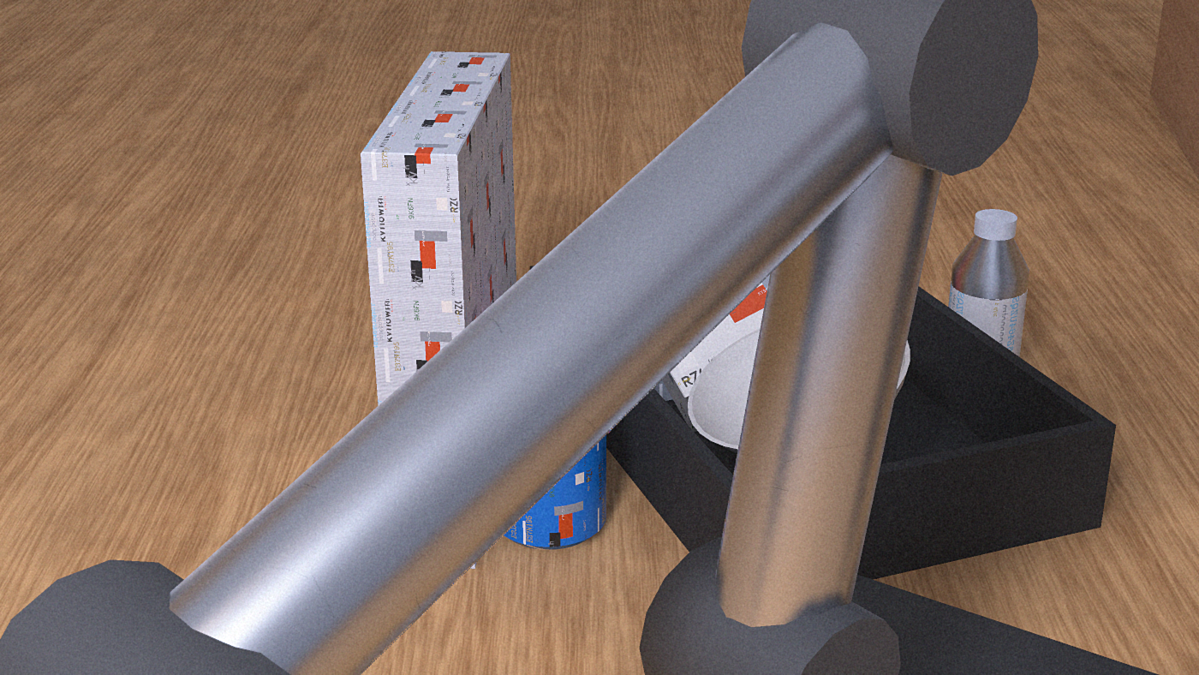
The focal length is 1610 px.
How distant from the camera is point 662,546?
102.5 cm

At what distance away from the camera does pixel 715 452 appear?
3.702ft

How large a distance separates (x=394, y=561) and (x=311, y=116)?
4.830 feet

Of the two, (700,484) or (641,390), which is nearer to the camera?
(641,390)

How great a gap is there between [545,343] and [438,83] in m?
0.57

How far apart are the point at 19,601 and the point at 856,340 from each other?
61.8 cm

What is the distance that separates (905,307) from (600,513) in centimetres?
48.3

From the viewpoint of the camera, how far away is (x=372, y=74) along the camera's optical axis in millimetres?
2014

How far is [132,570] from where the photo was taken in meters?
0.45

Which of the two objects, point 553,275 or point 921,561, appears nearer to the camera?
point 553,275

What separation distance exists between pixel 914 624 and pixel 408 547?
48.8 centimetres

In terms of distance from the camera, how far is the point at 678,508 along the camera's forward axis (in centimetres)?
102.4

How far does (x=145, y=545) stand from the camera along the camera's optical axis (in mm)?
1028

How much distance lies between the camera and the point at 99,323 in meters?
1.34

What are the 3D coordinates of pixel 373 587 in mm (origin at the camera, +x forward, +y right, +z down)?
(439, -61, 68)

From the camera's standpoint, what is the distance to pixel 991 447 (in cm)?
98.6

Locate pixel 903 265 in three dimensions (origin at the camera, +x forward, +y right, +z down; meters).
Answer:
(0.564, 0.106, -0.025)

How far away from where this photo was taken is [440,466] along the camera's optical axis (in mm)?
451

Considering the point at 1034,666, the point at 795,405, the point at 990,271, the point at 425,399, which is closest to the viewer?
the point at 425,399

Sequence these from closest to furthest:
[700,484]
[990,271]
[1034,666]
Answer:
[1034,666] < [700,484] < [990,271]

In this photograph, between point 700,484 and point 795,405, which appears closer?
point 795,405

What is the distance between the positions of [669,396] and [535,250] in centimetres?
32.6

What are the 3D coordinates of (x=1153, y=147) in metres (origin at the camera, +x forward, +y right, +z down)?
(1.740, 0.597, -0.205)
